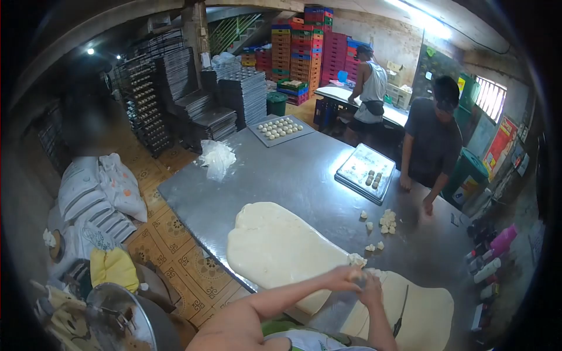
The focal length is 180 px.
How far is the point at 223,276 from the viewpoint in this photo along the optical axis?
4.486 ft

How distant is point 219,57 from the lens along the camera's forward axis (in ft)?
13.31

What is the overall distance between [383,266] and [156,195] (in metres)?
2.39

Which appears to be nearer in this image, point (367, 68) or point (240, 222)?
point (240, 222)

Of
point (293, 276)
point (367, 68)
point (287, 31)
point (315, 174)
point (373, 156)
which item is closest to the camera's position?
point (293, 276)

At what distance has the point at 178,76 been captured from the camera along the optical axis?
5.921 feet

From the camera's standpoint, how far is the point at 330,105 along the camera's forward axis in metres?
2.66

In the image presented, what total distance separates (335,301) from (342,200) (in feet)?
1.81

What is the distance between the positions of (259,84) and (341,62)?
2.66m

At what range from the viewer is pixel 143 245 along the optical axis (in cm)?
143.5

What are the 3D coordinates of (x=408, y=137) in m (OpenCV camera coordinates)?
(0.935, -0.288, 0.994)

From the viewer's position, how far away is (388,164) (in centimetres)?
116.6

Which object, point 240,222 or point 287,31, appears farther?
point 287,31

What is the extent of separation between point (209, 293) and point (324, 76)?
454.4 centimetres

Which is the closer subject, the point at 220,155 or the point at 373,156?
the point at 220,155

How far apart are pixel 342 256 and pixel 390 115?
1982mm

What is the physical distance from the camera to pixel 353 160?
116.2cm

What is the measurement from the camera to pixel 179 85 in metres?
1.91

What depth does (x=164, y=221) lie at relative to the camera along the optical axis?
1.73 metres

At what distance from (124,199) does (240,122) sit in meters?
1.70

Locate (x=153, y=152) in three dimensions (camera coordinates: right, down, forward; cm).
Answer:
(-211.7, -44.3, 256.7)

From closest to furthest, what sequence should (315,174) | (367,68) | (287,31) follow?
(315,174) < (367,68) < (287,31)

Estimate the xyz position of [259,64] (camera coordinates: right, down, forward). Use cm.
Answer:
(-41.7, -295.9, 399.0)
